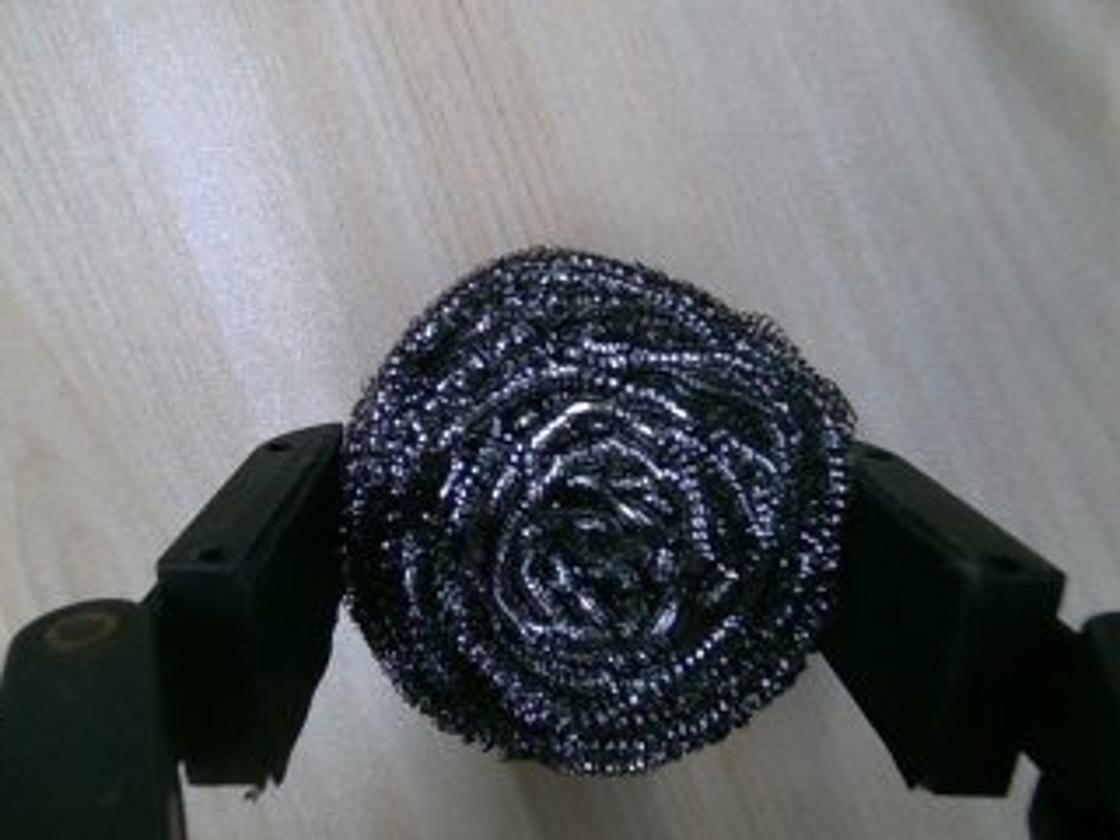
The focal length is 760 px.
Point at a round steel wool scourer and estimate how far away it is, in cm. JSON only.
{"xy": [600, 435], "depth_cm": 6.5}
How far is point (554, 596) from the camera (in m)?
0.066
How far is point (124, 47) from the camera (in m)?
0.116
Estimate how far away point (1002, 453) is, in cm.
10.9
